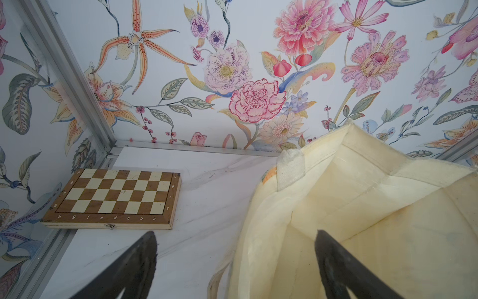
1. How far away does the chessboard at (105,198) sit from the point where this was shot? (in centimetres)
It's about 36.4 centimeters away.
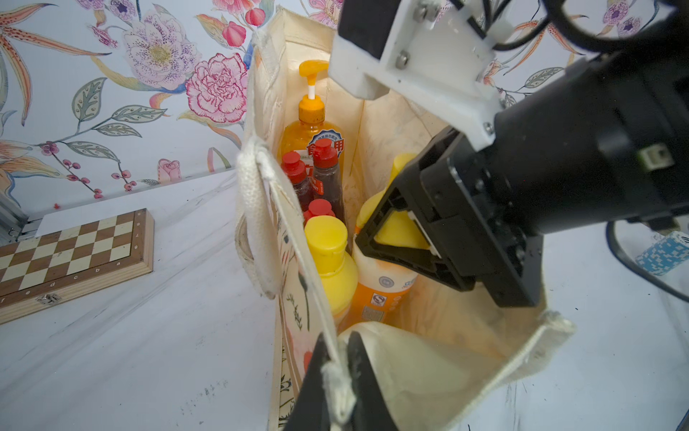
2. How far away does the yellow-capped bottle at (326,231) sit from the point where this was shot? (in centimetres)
It's about 14.7 centimeters away.
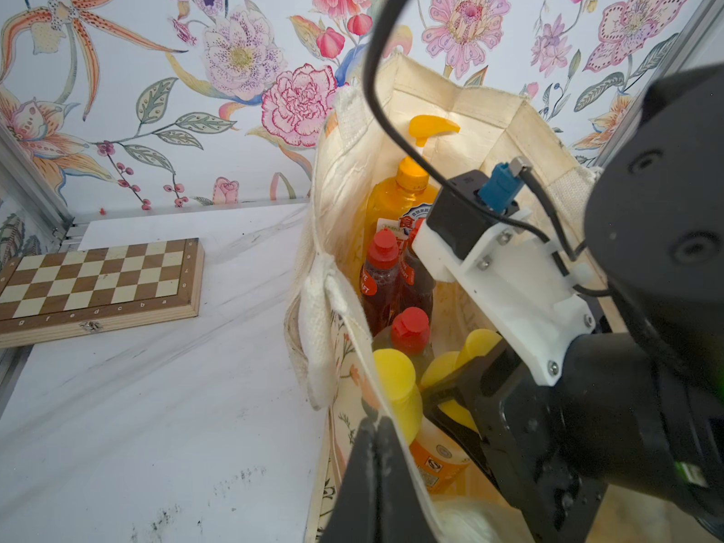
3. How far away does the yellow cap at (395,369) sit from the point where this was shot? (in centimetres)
It's about 18.0 centimeters away.
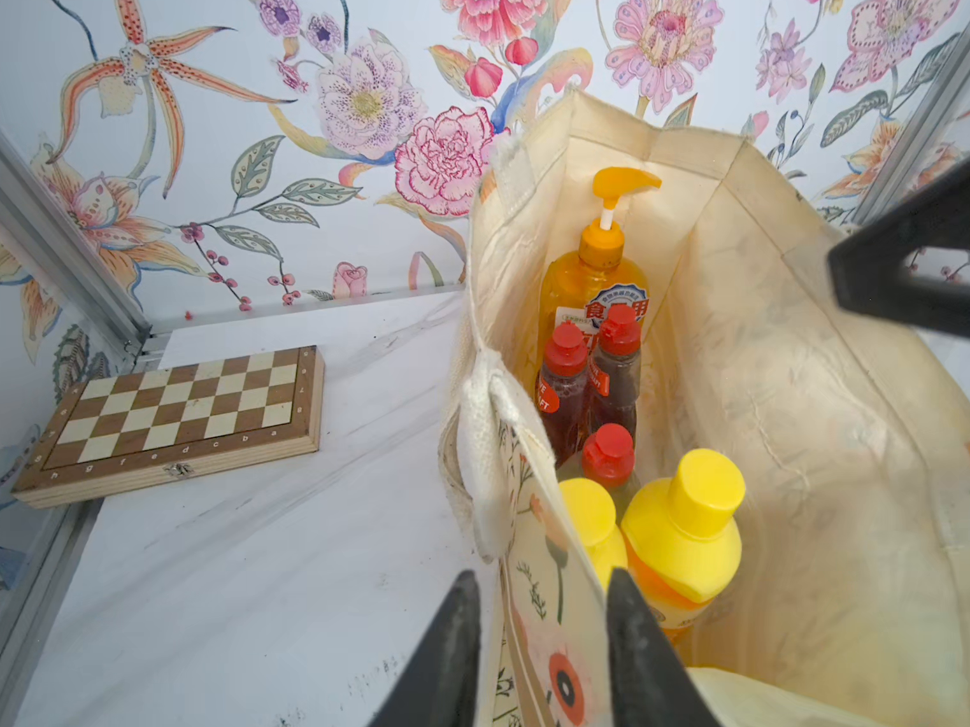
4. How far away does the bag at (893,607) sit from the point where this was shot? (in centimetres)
It's about 17.8 centimeters away.
